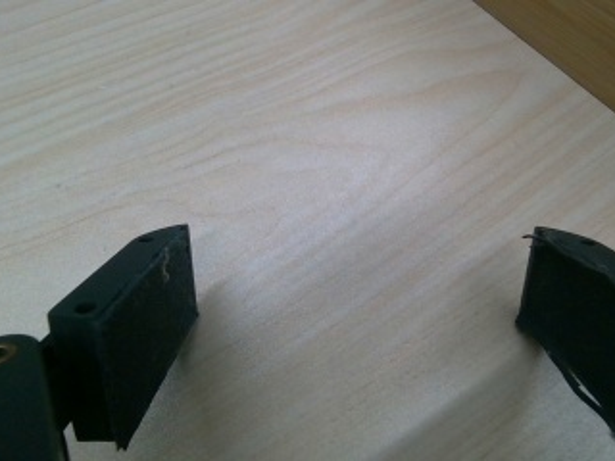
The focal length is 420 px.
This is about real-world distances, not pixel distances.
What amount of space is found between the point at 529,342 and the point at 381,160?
0.062m

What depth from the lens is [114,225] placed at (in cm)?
11.5

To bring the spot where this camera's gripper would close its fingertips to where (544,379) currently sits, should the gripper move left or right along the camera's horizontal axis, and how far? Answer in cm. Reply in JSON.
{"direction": "right", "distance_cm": 3.9}

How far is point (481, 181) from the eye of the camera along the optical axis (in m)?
0.117

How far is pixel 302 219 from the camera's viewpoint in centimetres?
11.4

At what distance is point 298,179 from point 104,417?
0.076m

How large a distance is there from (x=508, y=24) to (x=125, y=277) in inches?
5.95

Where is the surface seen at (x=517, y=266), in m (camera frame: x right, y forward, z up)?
(0.054, 0.104, -0.009)

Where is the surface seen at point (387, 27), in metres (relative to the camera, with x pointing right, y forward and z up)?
(0.029, 0.150, 0.074)

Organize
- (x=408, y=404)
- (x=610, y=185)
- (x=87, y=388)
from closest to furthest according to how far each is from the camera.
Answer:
(x=87, y=388)
(x=408, y=404)
(x=610, y=185)

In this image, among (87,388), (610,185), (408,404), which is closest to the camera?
(87,388)

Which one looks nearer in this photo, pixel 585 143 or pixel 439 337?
pixel 439 337

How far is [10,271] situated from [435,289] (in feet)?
0.355

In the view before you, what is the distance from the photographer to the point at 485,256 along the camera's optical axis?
0.106 meters

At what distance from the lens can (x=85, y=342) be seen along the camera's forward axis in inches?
2.44

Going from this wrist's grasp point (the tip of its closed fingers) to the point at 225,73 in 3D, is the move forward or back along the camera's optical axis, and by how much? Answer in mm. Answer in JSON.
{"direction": "forward", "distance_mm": 29}

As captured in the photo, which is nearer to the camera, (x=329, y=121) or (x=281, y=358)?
(x=281, y=358)

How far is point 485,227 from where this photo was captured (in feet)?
0.361

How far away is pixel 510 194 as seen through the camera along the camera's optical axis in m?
0.114

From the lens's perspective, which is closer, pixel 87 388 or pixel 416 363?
pixel 87 388

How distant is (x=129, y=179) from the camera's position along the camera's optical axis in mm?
122

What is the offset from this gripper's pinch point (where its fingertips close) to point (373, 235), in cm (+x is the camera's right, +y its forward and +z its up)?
(0.3, -0.3, 0.6)

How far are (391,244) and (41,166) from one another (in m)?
0.104

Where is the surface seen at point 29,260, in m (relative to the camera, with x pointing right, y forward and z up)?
(-0.072, 0.111, -0.008)

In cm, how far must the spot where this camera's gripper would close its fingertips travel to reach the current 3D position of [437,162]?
3.7

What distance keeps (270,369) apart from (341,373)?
0.053ft

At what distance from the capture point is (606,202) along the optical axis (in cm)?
11.2
